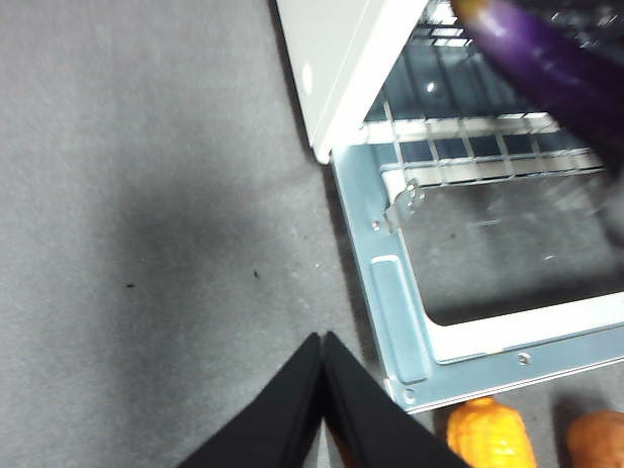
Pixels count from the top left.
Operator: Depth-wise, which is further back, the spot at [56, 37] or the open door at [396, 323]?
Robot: the spot at [56, 37]
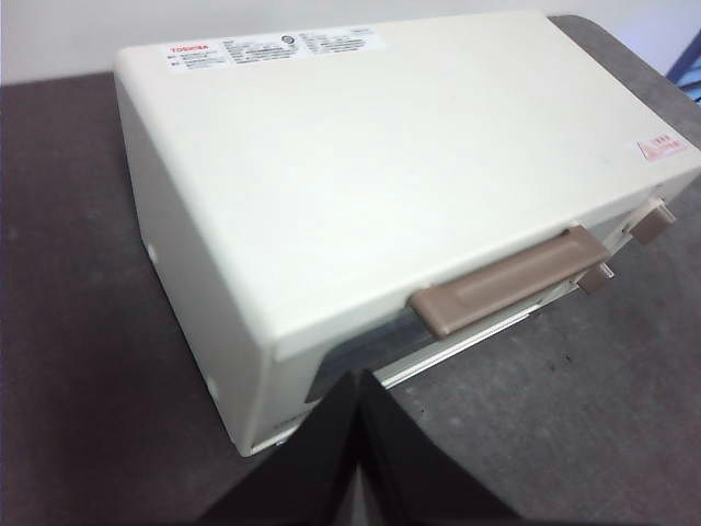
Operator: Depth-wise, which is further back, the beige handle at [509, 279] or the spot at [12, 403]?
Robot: the spot at [12, 403]
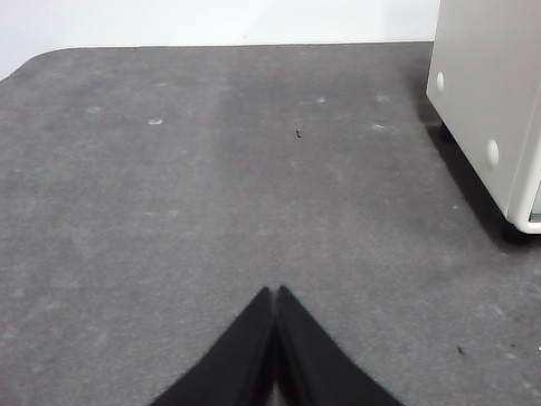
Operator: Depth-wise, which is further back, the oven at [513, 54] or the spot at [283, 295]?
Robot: the oven at [513, 54]
